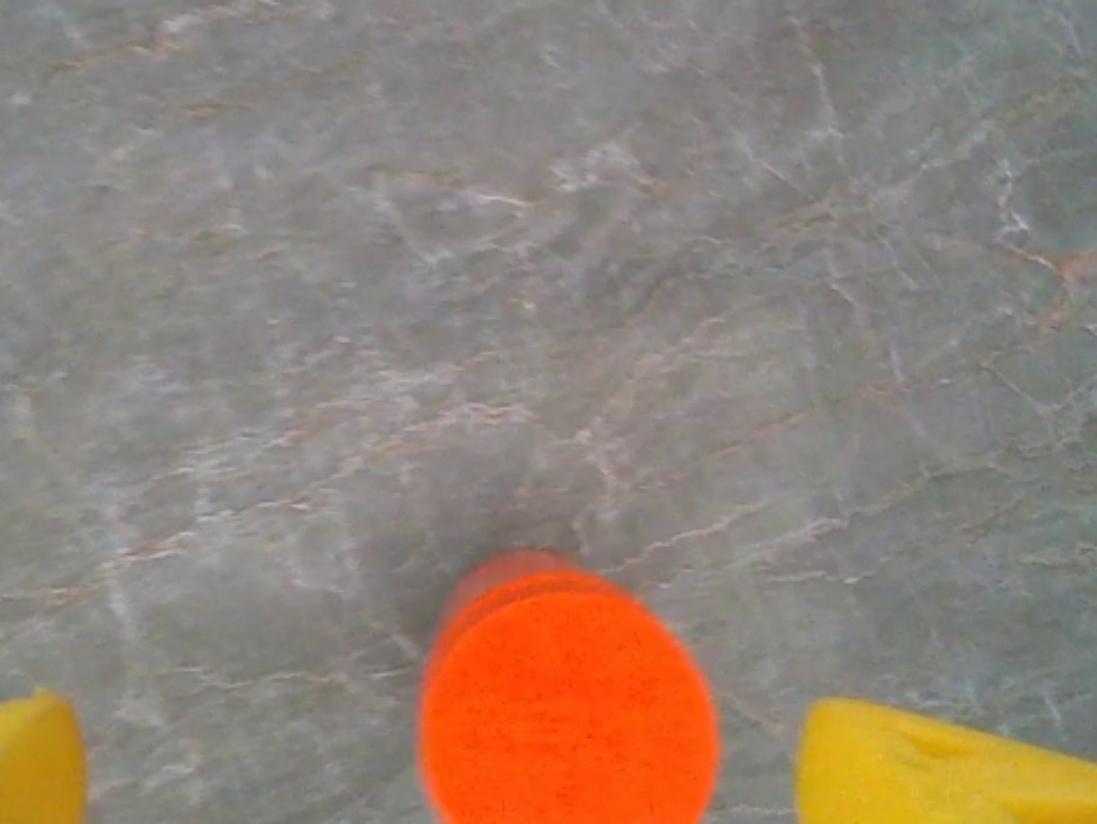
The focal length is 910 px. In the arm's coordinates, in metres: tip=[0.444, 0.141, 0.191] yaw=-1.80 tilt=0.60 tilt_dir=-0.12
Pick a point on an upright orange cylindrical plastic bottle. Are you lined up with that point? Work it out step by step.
Upright orange cylindrical plastic bottle: at (568, 734)
Where the gripper would land if lowered vertically: (466, 658)
Gap right in the image ≈ 0.017 m
Gap up in the image ≈ -0.011 m
Image right, in the arm's axes = (cos(yaw), sin(yaw)) = (cos(-1.80), sin(-1.80)) = (-0.227, -0.974)
Image up, in the arm's axes = (-sin(yaw), cos(yaw)) = (0.974, -0.227)
Move = gap right · image right + gap up · image up = 0.017 · (-0.227, -0.974) + (-0.011) · (0.974, -0.227) = (-0.015, -0.014) m
New position = tip + move = (0.444, 0.141) + (-0.015, -0.014) = (0.429, 0.127) m
Length of the move = √((-0.015)² + (-0.014)²) = 0.021 m
Lined up (within 0.02 m)? 0.021 ≥ 0.02, so no
